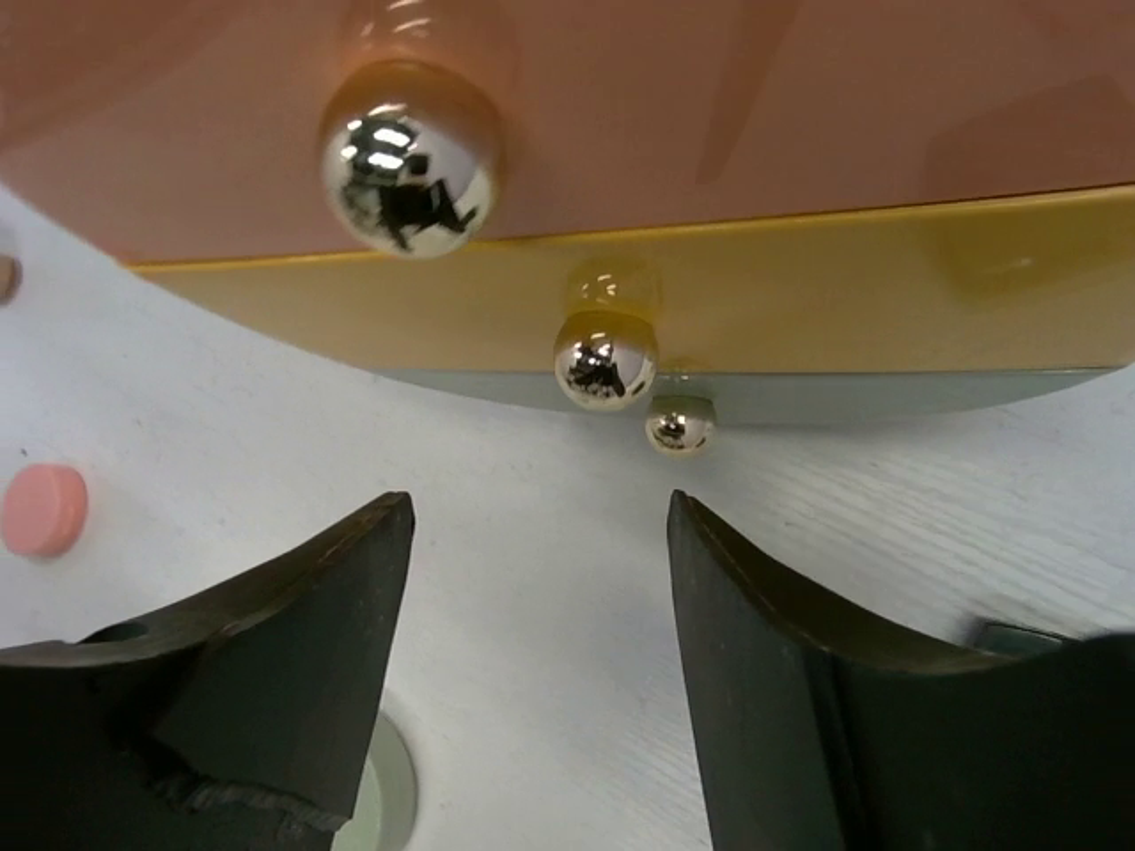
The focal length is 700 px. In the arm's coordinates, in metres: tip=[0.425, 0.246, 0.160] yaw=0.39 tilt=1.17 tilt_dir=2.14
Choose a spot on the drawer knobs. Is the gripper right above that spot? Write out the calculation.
Drawer knobs: at (410, 169)
Going straight down, the gripper lands at: (686, 557)
Error right in the picture ≈ 0.019 m (measured parallel to the ground, though from here the point appears left of the landing spot)
Error up in the picture ≈ 0.029 m
Picture right, in the arm's axes = (cos(yaw), sin(yaw)) = (cos(0.39), sin(0.39)) = (0.925, 0.380)
Picture up, in the arm's axes = (-sin(yaw), cos(yaw)) = (-0.380, 0.925)
Move = error right · picture right + error up · picture up = 0.019 · (0.925, 0.380) + 0.029 · (-0.380, 0.925) = (0.007, 0.034) m
Goal = tip + move = (0.425, 0.246) + (0.007, 0.034) = (0.432, 0.280) m
Length of the move = √(0.007² + 0.034²) = 0.035 m
Lined up (within 0.02 m)? 0.035 ≥ 0.02, so no
